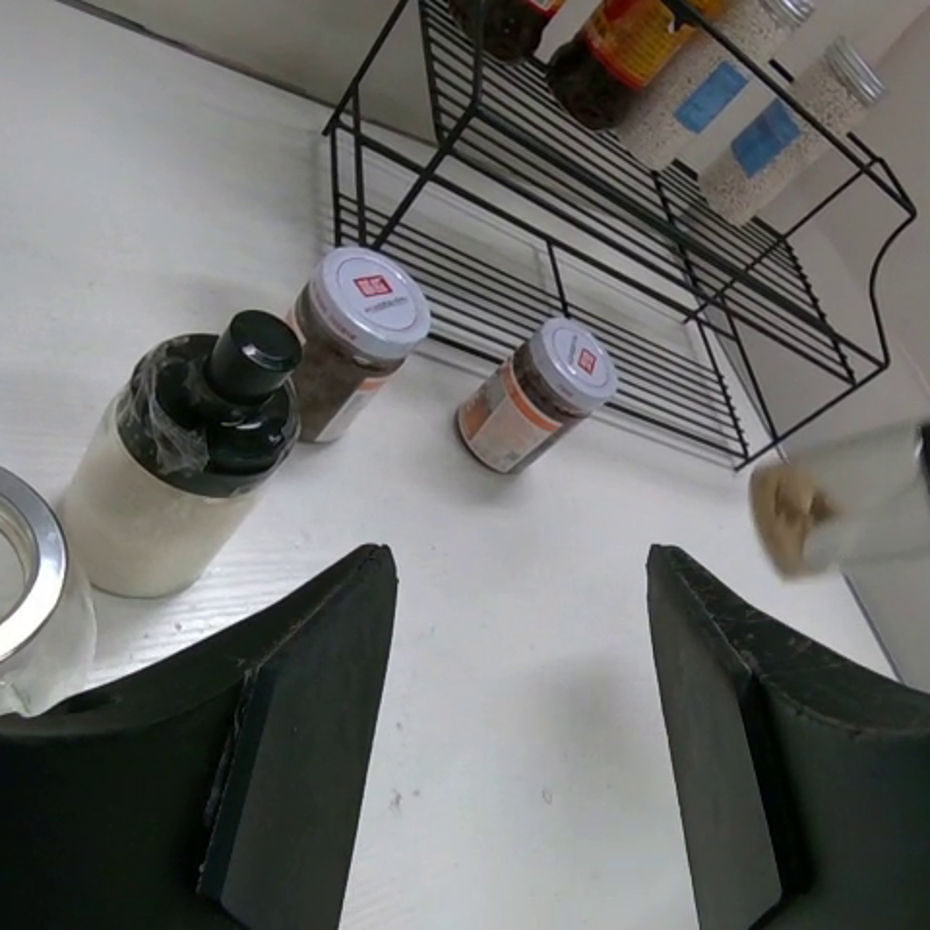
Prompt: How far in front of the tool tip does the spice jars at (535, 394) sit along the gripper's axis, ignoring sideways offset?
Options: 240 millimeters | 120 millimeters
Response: 240 millimeters

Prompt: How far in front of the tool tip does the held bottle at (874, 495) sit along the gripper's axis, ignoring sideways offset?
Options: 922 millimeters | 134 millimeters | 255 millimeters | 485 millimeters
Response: 134 millimeters

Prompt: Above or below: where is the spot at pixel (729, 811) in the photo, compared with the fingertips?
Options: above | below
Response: below

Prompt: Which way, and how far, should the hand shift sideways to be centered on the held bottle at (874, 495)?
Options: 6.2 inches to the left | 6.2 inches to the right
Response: 6.2 inches to the right

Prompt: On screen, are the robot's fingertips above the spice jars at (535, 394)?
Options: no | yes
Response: no

